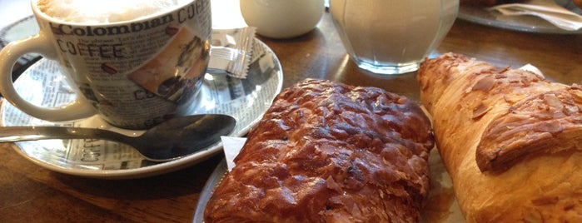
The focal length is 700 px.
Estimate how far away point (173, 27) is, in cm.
33.2
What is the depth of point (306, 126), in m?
0.290
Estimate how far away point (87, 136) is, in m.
0.341
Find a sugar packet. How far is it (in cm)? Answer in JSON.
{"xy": [231, 51], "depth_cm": 42.2}
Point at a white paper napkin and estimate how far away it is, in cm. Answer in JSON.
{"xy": [231, 149], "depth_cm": 31.6}
